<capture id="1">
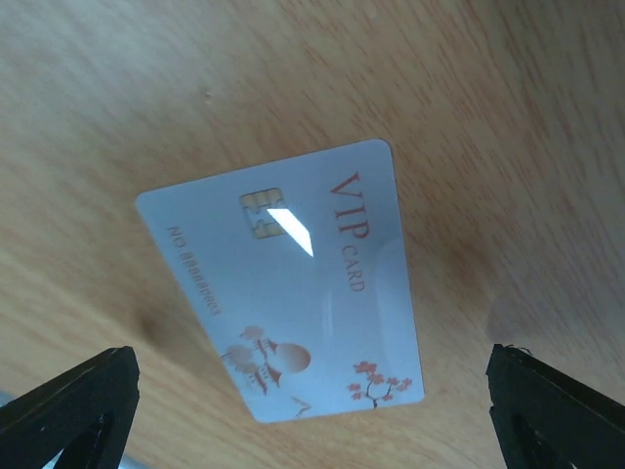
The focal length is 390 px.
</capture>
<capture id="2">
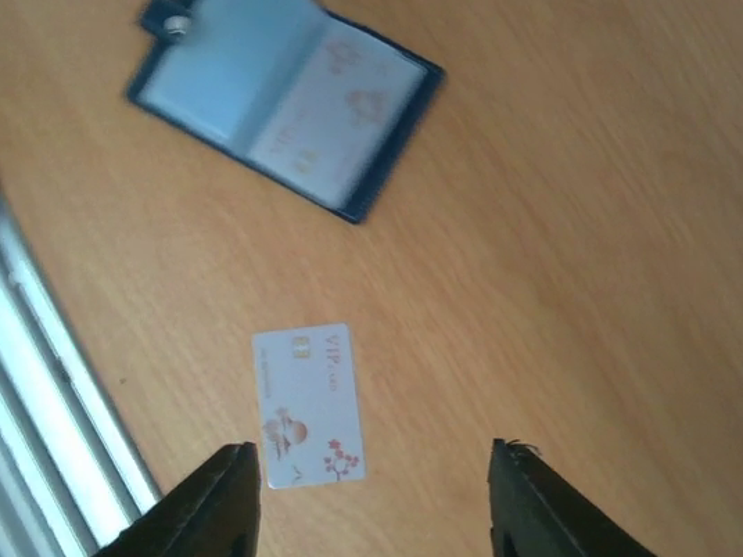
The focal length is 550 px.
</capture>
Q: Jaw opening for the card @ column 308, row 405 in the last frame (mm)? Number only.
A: 53
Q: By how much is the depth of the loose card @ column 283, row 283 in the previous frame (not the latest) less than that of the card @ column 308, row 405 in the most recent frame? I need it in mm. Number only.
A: 206
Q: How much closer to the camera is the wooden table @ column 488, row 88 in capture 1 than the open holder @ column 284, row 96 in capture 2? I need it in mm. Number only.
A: 235
